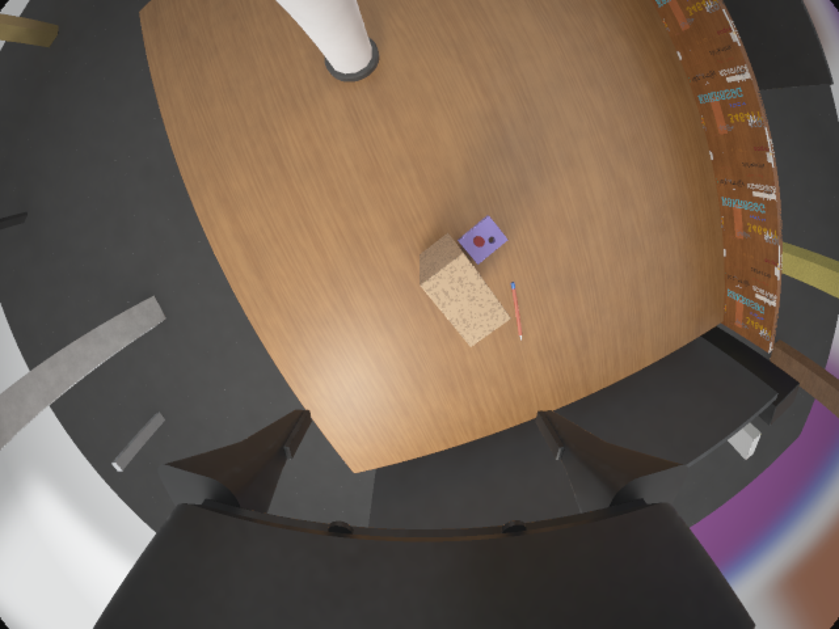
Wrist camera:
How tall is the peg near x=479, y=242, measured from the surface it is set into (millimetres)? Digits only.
14
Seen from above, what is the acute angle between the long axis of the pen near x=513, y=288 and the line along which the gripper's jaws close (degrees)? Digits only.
75
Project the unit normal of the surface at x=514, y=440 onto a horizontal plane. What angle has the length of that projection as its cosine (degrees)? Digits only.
0
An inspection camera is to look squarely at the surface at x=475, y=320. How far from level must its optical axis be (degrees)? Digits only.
90
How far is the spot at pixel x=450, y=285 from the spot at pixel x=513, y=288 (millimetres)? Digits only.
233
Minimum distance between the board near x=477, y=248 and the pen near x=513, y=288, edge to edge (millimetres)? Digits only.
67
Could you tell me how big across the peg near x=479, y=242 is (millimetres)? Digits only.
17
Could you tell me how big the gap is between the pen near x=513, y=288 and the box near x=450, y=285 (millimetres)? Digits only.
52
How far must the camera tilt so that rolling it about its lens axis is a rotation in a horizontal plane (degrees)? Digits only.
21
